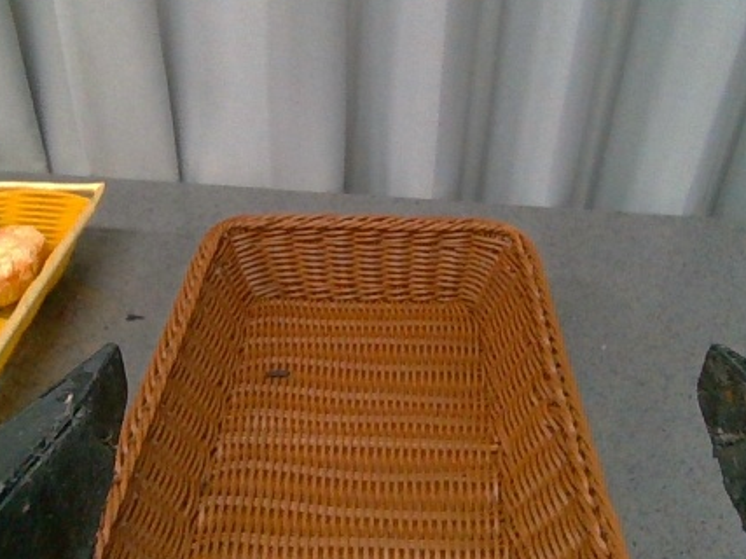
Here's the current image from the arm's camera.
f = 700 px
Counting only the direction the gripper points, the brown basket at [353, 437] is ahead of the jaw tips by 217 millimetres.
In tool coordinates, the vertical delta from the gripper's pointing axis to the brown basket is 261 millimetres down.
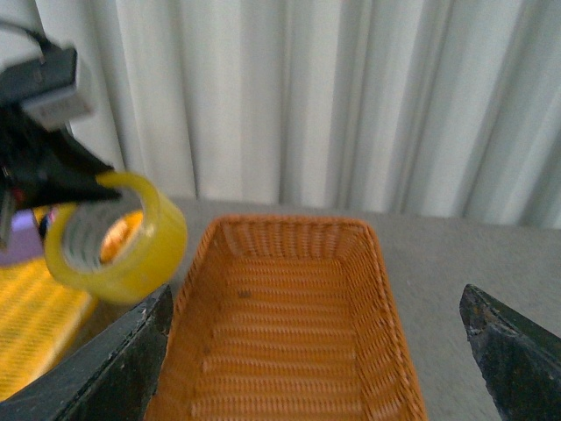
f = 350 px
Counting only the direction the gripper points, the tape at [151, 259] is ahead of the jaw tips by 144 millimetres.
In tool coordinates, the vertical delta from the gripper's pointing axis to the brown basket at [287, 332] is 258 millimetres down.
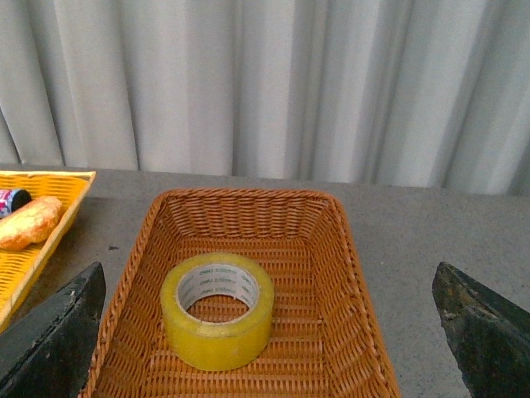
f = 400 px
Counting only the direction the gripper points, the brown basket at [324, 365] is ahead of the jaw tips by 162 millimetres.
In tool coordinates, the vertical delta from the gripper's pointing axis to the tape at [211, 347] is 228 millimetres down.
